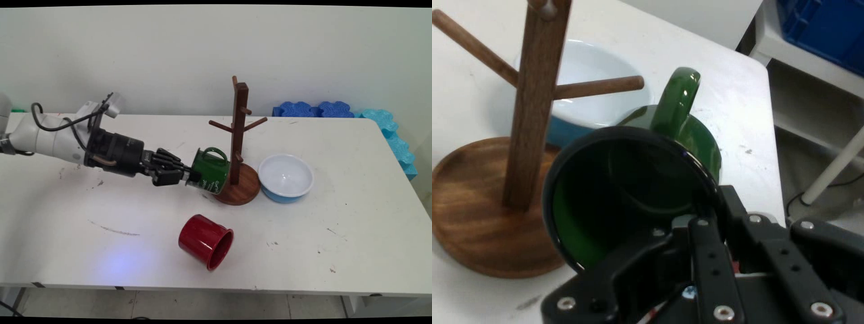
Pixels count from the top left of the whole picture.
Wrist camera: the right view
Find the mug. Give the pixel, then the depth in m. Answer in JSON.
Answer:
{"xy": [635, 196], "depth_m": 0.247}

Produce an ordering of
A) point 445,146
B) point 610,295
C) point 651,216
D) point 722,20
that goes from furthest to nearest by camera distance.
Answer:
point 722,20, point 445,146, point 651,216, point 610,295

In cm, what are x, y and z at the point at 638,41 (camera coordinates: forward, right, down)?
(65.3, -1.6, -19.0)

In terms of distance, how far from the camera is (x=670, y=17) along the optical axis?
1072 millimetres

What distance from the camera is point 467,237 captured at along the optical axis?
31.5cm

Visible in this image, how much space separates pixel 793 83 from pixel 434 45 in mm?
1290

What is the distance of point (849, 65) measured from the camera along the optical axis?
114.5cm

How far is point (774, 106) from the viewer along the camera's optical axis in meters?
1.333

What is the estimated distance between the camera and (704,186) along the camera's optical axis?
17.6cm

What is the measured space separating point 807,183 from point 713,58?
98.6 centimetres

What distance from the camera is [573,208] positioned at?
22.2 centimetres

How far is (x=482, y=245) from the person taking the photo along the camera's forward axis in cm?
31.5

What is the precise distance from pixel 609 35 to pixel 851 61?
2.623ft

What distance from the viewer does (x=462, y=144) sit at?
15.40 inches

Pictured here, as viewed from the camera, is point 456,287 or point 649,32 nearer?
point 456,287

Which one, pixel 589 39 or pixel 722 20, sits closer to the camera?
pixel 589 39

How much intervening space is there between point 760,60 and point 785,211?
519 mm

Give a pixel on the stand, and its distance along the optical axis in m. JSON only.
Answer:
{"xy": [527, 107], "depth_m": 0.272}

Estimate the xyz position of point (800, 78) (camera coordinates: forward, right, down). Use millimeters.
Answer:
(1543, 572, -311)
